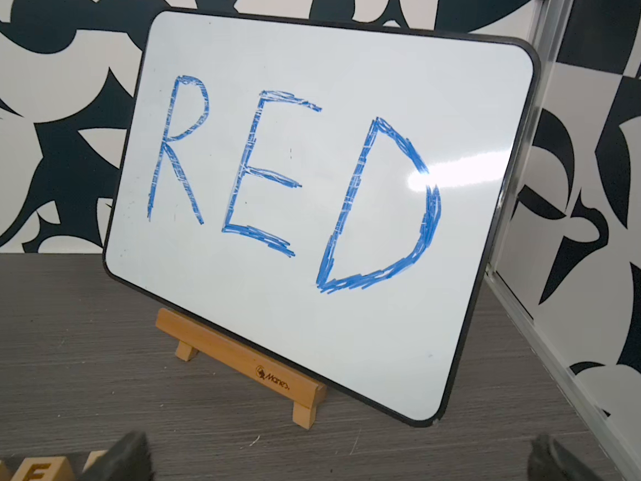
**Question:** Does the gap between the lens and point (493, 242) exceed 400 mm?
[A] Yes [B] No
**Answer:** B

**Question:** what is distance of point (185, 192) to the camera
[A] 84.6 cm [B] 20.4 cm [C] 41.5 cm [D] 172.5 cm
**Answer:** C

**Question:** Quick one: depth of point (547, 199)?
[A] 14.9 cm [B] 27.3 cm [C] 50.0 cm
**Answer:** C

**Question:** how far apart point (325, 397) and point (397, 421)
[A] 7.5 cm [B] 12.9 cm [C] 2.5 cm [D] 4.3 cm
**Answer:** A

